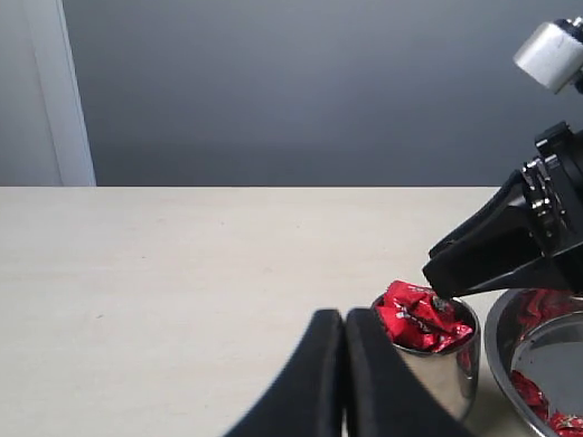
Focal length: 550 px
- the cup seen at (443, 366) target offset from the fingertips: 63 millimeters right, 139 millimeters down, 181 millimeters forward
